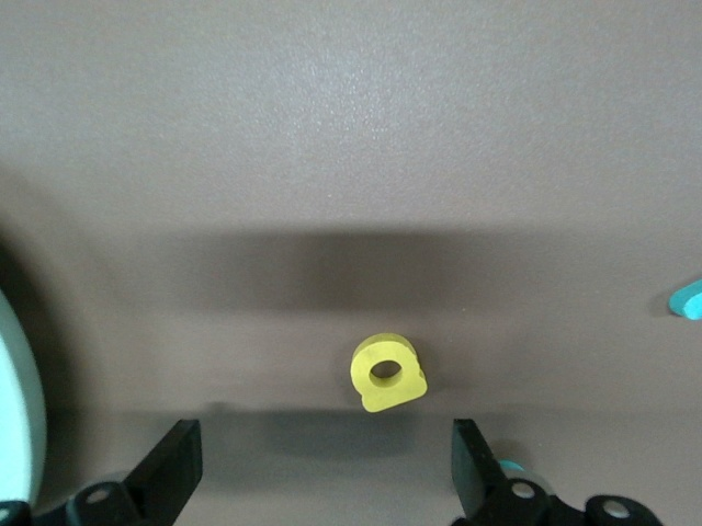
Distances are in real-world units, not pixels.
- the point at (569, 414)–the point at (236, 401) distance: 5.0 in
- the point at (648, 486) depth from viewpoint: 6.5 in
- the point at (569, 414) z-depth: 6.3 in
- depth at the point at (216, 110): 5.6 in
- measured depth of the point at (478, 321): 6.0 in
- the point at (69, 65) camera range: 5.5 in
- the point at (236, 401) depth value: 6.4 in
